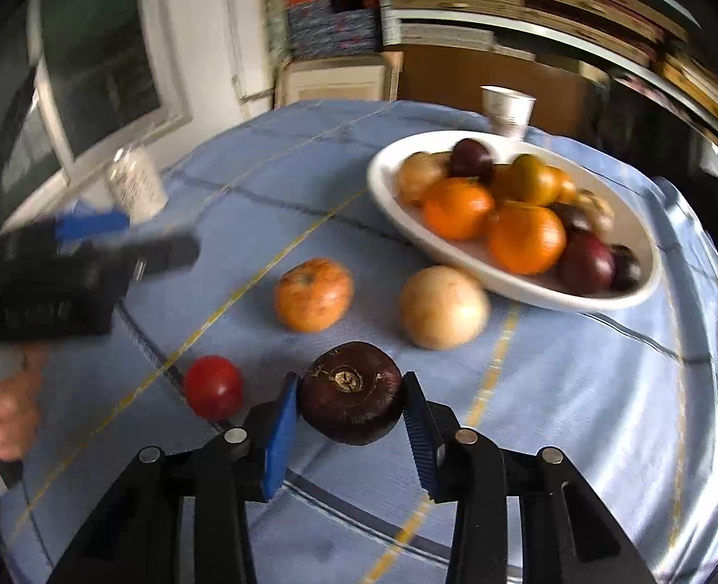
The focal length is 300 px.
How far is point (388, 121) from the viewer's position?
1.450 ft

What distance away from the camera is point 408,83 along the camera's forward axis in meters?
1.064

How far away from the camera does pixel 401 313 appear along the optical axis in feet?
0.502

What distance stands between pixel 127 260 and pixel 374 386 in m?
0.107

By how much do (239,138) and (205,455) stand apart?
1.664ft

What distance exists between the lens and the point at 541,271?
158mm

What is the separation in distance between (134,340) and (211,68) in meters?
1.466

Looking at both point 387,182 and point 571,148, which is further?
point 571,148

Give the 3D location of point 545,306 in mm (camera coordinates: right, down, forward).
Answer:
(103, 7, 141)

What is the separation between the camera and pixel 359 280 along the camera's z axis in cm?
18.9

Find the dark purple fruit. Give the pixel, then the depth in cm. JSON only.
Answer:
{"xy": [350, 390], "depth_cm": 10.7}

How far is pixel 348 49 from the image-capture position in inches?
44.45

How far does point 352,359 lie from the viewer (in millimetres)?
116

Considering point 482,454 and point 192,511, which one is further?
point 192,511

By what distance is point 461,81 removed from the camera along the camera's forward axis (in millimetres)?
958

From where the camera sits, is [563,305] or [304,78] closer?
[563,305]

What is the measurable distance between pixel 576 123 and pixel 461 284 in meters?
1.233

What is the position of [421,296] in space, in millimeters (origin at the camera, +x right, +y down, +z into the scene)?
(30, 2, 142)
